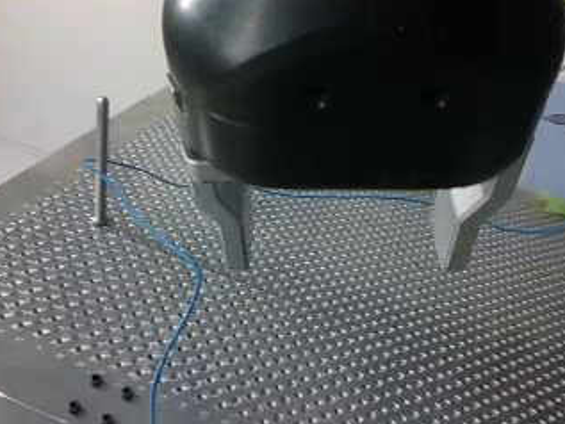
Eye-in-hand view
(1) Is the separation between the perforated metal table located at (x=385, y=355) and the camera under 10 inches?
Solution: no
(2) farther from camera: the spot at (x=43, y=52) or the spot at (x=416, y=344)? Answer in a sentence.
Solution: The spot at (x=43, y=52) is the more distant one.
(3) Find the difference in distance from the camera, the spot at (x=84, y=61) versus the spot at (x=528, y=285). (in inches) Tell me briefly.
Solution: 37.0 inches behind.
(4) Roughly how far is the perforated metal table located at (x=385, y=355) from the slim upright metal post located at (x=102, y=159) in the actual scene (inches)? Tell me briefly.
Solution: About 14.6 inches.
